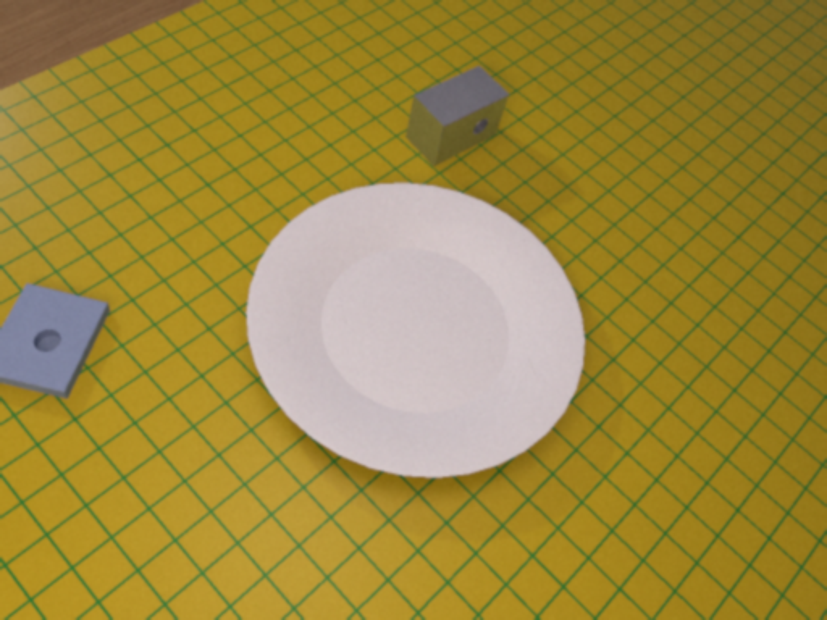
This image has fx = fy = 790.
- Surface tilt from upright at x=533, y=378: 72°
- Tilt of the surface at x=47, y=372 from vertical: 90°
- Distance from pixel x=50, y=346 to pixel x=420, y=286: 0.238 m
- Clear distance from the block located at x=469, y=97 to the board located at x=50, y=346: 0.259 m
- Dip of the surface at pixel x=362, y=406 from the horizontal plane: 20°
